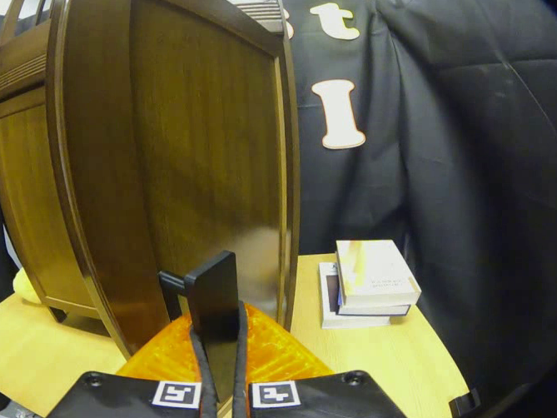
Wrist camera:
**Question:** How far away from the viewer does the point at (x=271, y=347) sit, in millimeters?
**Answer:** 100 millimeters, roughly.

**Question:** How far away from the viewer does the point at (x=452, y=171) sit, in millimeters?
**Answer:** Roughly 822 millimeters.

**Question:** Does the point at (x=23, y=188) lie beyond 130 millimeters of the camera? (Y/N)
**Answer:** Y

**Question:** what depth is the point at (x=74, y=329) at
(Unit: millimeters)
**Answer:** That's 468 millimeters.

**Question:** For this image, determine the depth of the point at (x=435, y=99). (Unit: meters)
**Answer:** 0.815 meters or so.

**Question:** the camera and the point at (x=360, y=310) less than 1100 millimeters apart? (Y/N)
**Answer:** Y

